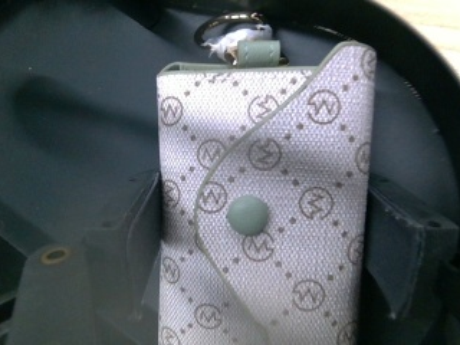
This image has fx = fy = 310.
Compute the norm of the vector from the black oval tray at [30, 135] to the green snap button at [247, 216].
0.156 m

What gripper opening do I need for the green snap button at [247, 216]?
0.010 m

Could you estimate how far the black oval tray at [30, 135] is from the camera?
0.178 m

